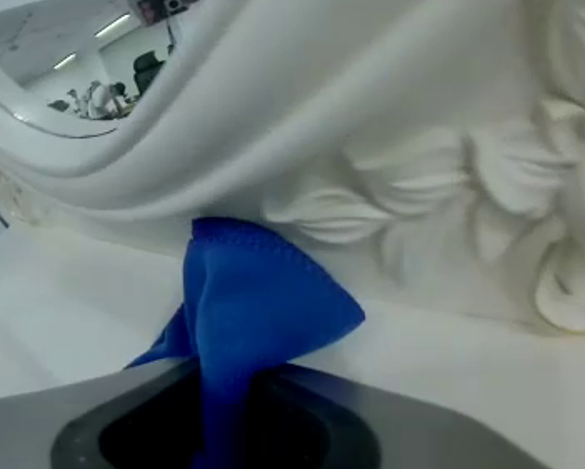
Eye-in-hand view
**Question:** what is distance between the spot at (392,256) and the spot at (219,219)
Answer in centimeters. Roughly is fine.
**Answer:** approximately 8 centimeters

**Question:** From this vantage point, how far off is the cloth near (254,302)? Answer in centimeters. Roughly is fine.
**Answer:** approximately 10 centimeters

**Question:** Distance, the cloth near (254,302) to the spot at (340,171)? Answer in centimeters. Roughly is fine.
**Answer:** approximately 6 centimeters

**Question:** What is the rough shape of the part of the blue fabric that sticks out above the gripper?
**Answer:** Roughly a triangle or fan

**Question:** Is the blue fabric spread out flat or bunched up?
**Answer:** The blue fabric is bunched up.

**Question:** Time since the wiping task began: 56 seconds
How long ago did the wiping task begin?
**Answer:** The wiping task began 56 seconds ago.

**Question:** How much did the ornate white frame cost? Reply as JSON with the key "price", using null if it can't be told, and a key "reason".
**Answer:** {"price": null, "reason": "The photo does not show what the frame cost."}

